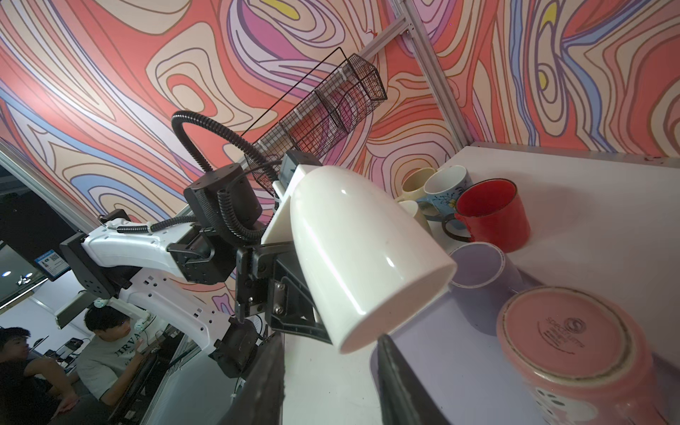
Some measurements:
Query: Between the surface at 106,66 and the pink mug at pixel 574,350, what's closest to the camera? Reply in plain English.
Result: Closer: the pink mug at pixel 574,350
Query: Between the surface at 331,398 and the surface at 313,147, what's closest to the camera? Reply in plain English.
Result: Closer: the surface at 331,398
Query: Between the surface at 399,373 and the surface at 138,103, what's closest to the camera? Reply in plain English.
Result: Closer: the surface at 399,373
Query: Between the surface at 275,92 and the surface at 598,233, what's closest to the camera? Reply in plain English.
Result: Closer: the surface at 598,233
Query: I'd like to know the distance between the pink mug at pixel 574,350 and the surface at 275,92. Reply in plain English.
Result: I'd say 709 mm.
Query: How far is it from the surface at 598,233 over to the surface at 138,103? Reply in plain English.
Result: About 960 mm, straight-line.
